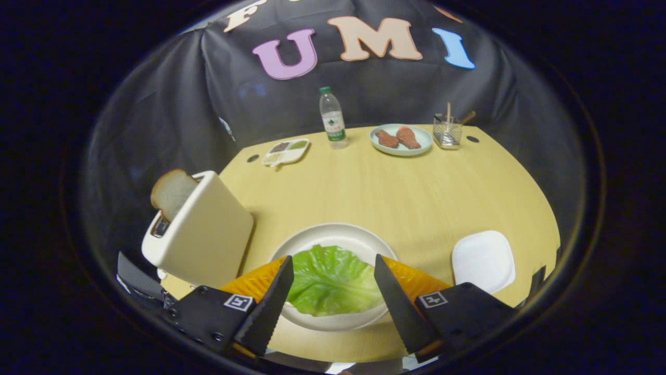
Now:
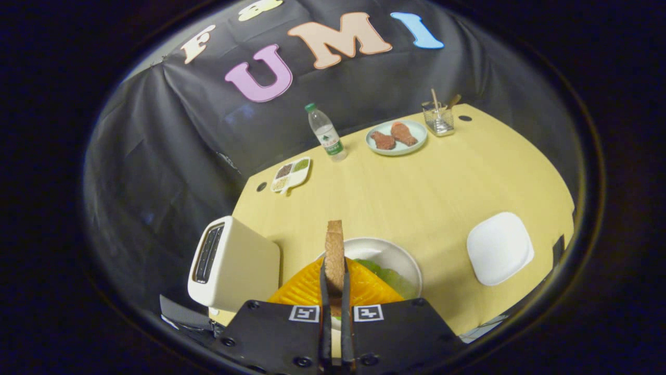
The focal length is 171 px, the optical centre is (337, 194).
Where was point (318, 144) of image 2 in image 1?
[321, 129]
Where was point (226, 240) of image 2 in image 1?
[198, 195]
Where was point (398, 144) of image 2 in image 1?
[401, 145]
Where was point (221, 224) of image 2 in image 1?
[200, 178]
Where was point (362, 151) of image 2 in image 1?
[363, 144]
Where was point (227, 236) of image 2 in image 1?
[201, 190]
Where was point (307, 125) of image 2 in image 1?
[316, 107]
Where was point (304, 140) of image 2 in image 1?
[307, 125]
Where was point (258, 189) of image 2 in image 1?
[248, 160]
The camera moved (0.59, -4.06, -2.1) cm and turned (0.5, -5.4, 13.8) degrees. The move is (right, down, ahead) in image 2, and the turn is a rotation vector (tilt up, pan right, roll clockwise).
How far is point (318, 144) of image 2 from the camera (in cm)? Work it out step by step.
In image 1: (321, 129)
Lens distortion: too large to triangulate
Estimated depth ≈ 84.6 cm
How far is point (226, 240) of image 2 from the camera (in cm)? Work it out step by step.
In image 1: (198, 195)
Lens distortion: too large to triangulate
Estimated depth ≈ 24.0 cm
